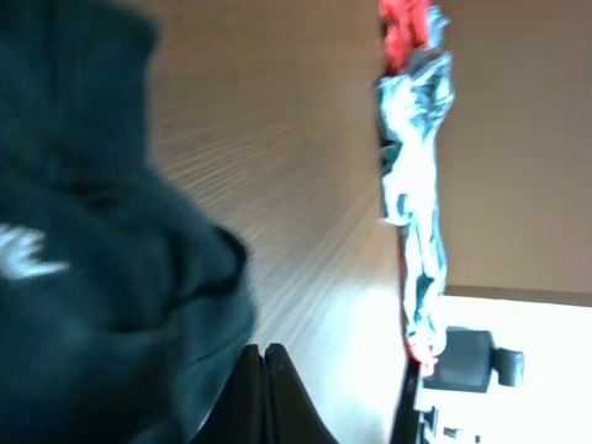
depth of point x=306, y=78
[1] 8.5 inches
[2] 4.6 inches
1
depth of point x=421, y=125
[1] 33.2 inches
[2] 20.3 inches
2
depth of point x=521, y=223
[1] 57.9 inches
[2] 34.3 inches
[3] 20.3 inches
2
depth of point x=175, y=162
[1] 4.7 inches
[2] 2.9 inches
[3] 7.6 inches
1
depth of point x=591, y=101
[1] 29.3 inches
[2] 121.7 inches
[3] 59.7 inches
1
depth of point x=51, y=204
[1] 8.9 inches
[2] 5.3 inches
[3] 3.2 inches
3
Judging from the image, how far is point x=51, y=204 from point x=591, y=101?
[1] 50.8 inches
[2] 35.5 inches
2
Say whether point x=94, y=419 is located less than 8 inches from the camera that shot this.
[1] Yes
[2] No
1
